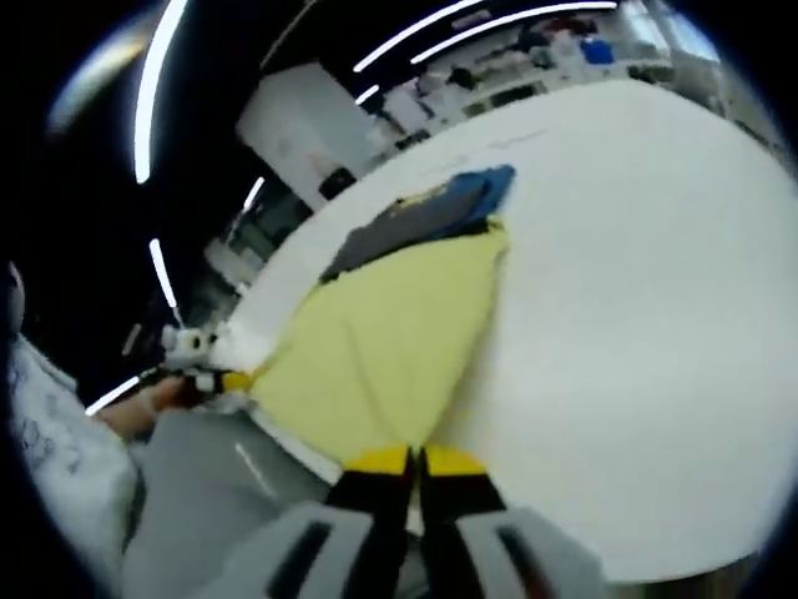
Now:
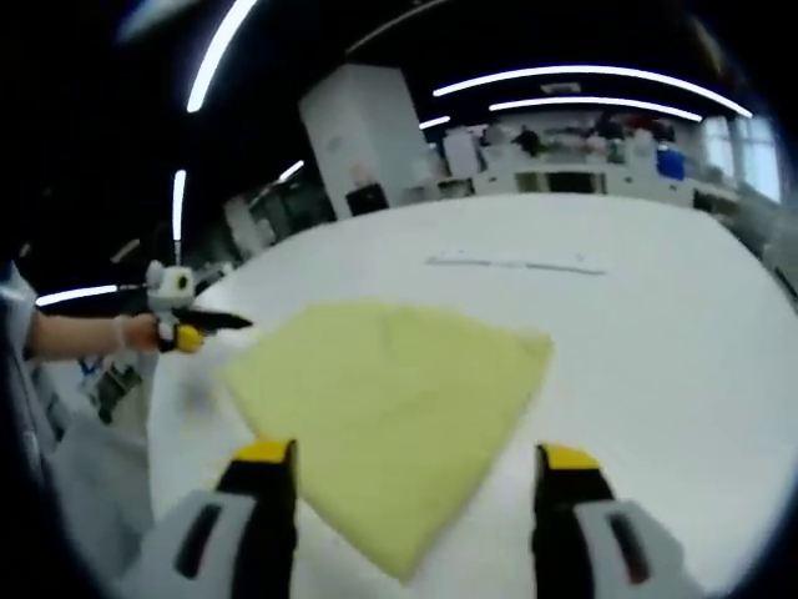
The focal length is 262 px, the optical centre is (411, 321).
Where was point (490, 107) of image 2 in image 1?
[412, 61]
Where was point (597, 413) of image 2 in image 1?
[559, 178]
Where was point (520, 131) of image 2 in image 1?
[450, 72]
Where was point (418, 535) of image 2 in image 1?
[496, 247]
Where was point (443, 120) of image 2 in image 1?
[373, 90]
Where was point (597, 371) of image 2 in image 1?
[552, 167]
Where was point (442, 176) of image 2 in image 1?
[396, 136]
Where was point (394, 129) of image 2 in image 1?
[334, 113]
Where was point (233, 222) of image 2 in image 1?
[219, 265]
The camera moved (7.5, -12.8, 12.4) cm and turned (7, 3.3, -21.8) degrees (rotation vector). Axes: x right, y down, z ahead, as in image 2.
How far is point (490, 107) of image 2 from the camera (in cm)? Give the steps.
Same point in image 1: (412, 61)
Lens distortion: too large to triangulate
Estimated depth ≈ 420.6 cm
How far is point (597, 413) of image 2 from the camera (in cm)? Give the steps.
Same point in image 1: (559, 178)
Lens distortion: too large to triangulate
Estimated depth ≈ 14.0 cm
